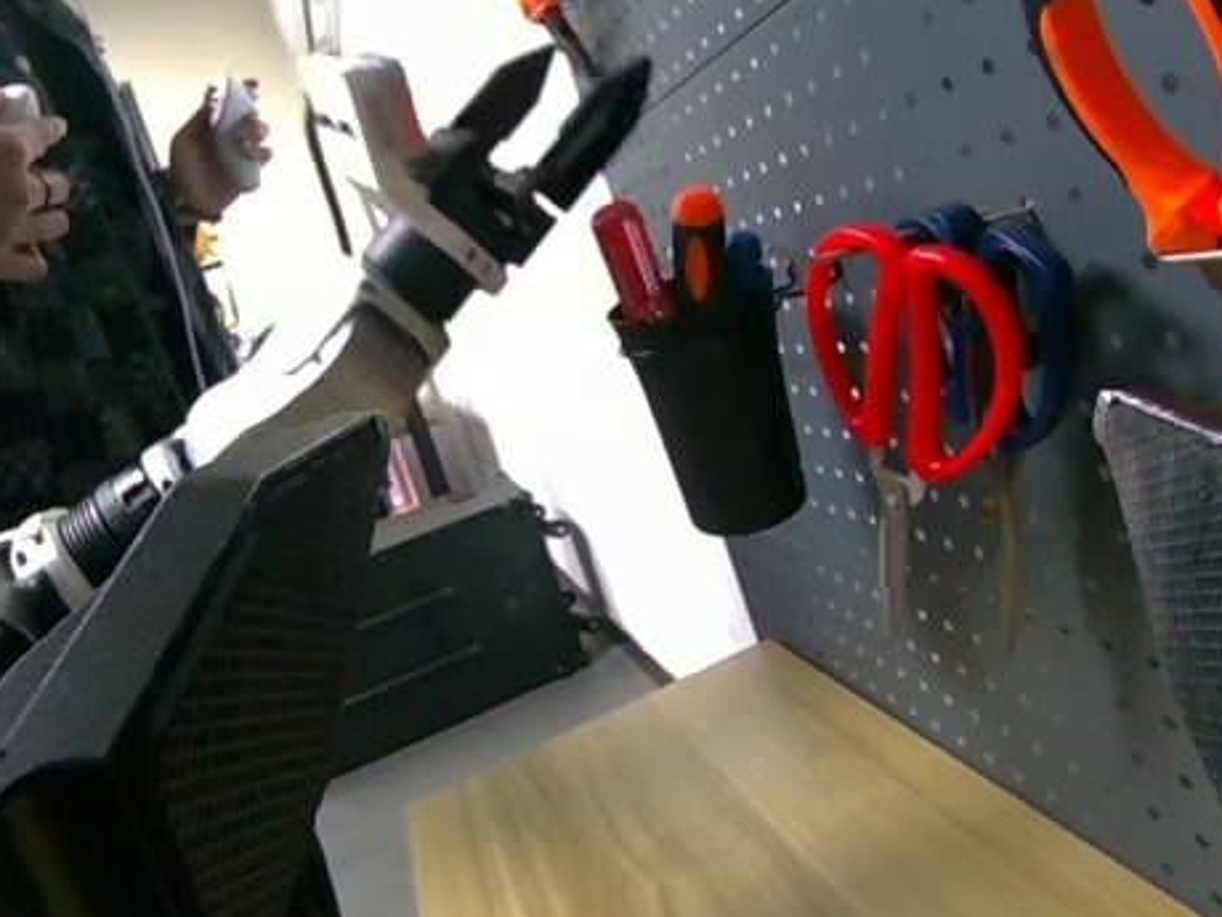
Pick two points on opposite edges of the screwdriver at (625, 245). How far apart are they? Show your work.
Real size ≈ 5.4 cm
Endpoints: (610, 202), (651, 320)
Apparent size = sqrt((651 - 610)^2 + (320 - 202)^2) = 125 px
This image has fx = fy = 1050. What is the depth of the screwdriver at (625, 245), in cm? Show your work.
Distance from the camera = focal length * real size / apparent size = 1050 * 5.4 / 125 = 45.4 cm
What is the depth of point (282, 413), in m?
0.41
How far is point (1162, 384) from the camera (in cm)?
33.0
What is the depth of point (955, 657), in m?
0.51
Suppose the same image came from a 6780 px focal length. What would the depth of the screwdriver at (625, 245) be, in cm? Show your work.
Distance from the camera = focal length * real size / apparent size = 6780 * 5.4 / 125 = 292.9 cm
